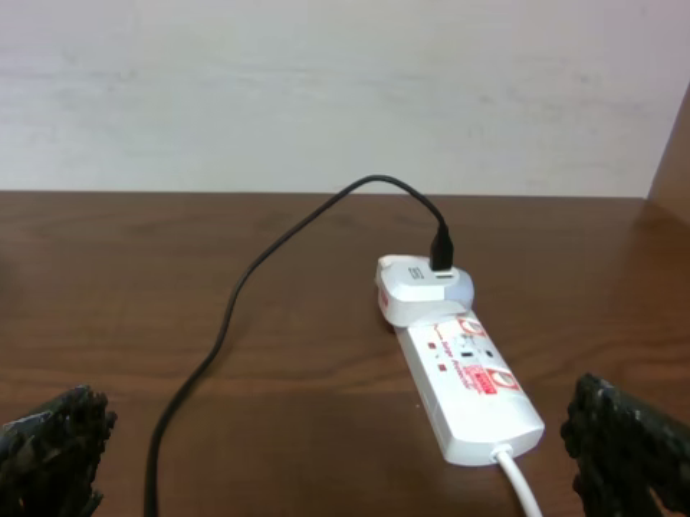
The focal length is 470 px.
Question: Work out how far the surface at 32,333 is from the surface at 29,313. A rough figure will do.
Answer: They're about 3 centimeters apart.

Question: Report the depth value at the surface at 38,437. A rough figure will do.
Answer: Approximately 7 centimeters.

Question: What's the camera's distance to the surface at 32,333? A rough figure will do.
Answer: Roughly 35 centimeters.

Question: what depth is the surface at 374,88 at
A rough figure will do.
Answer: I'd estimate 57 centimeters.

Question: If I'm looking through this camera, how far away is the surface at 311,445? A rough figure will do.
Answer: It's roughly 28 centimeters from the lens.

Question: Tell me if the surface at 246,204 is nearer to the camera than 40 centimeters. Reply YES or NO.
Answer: NO

